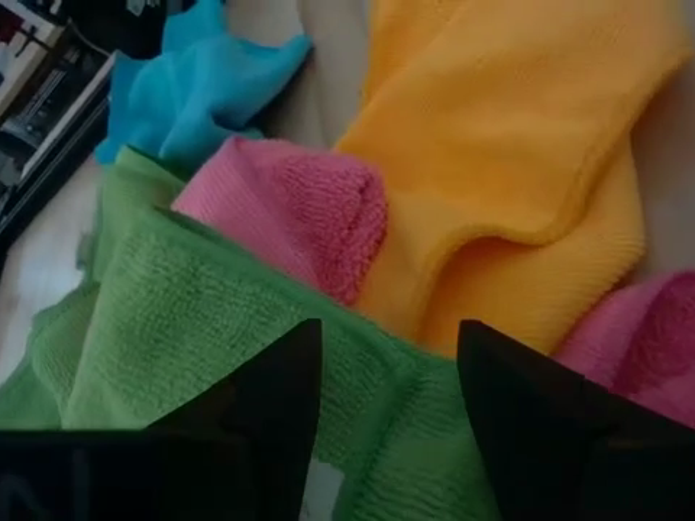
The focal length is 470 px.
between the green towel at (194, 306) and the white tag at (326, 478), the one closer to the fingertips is the white tag.
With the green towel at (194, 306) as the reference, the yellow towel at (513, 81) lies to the right in the picture.
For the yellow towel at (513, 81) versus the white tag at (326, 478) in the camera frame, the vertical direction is up.
